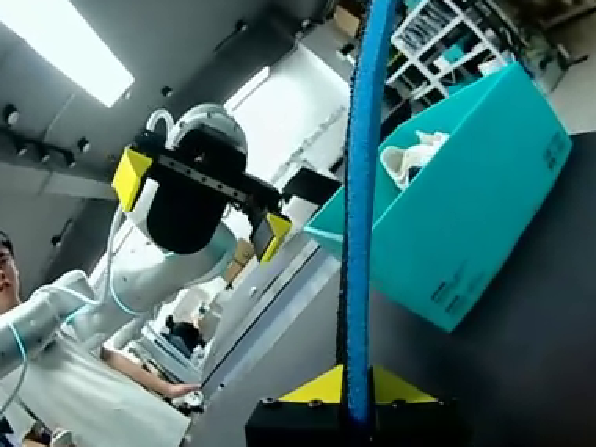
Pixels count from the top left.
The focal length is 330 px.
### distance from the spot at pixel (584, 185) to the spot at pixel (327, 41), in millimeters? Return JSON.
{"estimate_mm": 5181}

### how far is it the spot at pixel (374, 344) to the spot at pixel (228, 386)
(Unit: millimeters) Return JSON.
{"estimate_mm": 614}

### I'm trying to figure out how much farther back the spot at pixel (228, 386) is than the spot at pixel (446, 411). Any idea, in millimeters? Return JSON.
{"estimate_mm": 777}

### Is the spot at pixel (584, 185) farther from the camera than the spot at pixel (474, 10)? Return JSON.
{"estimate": false}

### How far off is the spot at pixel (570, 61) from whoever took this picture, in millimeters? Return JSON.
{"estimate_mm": 2113}

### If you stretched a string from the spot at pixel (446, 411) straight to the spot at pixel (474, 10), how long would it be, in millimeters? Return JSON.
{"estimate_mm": 3257}

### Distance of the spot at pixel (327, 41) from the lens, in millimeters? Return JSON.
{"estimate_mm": 4608}

